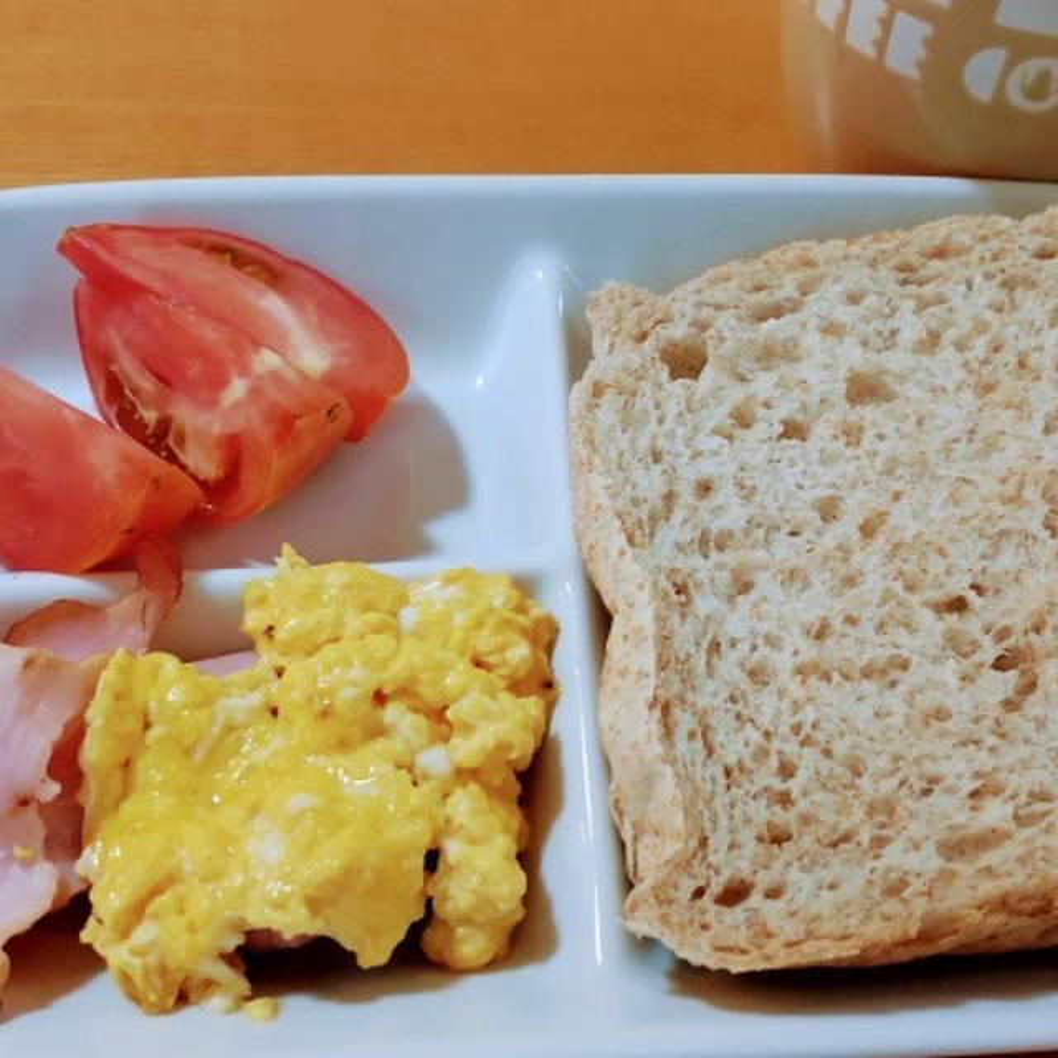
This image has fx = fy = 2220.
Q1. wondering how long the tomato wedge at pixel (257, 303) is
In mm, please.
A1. 65 millimeters

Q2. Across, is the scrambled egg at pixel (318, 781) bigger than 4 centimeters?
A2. yes

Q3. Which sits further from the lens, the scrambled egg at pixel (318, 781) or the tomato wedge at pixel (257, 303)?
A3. the tomato wedge

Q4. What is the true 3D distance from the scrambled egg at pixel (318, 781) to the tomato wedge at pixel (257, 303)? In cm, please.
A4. 10.4 centimeters

